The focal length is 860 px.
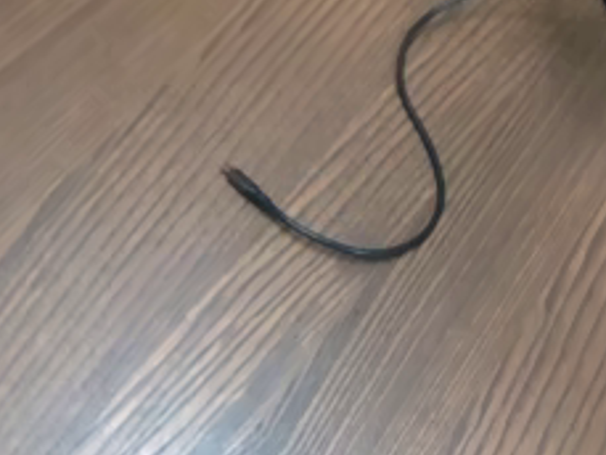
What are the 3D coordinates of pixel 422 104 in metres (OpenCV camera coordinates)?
(0.081, -0.085, 0.596)

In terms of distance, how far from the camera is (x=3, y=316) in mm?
501

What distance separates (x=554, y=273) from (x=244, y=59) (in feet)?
0.831

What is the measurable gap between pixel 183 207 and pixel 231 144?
56mm

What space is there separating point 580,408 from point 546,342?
0.043m

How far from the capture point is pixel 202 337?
0.506 meters

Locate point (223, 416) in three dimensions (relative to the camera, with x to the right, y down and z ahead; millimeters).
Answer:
(-45, 107, 485)

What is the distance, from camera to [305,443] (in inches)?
18.98

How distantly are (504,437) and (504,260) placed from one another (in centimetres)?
11.2

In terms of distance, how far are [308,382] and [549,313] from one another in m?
0.156

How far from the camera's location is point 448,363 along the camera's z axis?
511 millimetres

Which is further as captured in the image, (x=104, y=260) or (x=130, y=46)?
(x=130, y=46)

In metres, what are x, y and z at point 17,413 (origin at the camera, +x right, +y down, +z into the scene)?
(-0.160, 0.104, 0.475)

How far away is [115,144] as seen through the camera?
0.561m

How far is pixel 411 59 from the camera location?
0.613 m

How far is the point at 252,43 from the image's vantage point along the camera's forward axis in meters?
0.608

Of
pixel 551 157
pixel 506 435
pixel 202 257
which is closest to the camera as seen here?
pixel 506 435

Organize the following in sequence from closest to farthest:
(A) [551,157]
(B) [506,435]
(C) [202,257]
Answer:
(B) [506,435], (C) [202,257], (A) [551,157]

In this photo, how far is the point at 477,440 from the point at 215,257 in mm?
188

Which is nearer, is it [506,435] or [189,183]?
[506,435]

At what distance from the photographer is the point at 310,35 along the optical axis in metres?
0.616

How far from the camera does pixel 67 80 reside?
1.907ft
